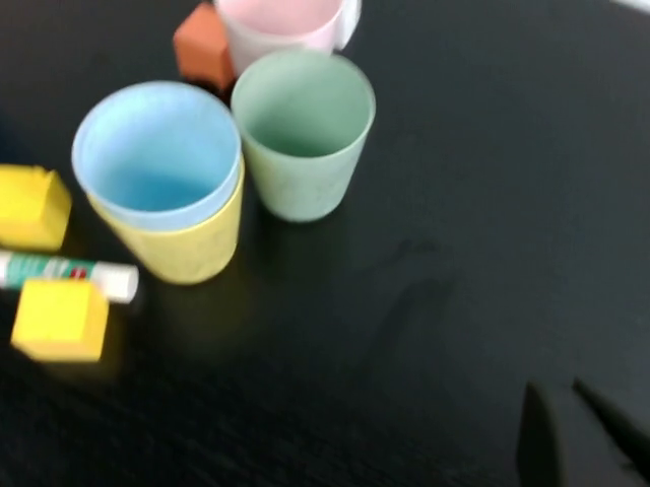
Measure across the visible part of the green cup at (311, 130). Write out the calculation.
Physical span ≈ 10.3 cm
Endpoints: (286, 51), (336, 208)
Span in the image = √((336 − 286)² + (208 − 51)²) = 165 px
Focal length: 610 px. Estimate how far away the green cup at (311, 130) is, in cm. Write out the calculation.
Depth = focal length × physical span ÷ span in the image = 610 × 10.3 ÷ 165 = 38.1 cm
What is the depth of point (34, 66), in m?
0.444
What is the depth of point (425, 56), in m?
0.477
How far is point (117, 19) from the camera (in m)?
0.469
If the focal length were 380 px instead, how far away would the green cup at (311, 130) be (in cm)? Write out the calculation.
Depth = focal length × physical span ÷ span in the image = 380 × 10.3 ÷ 165 = 23.7 cm
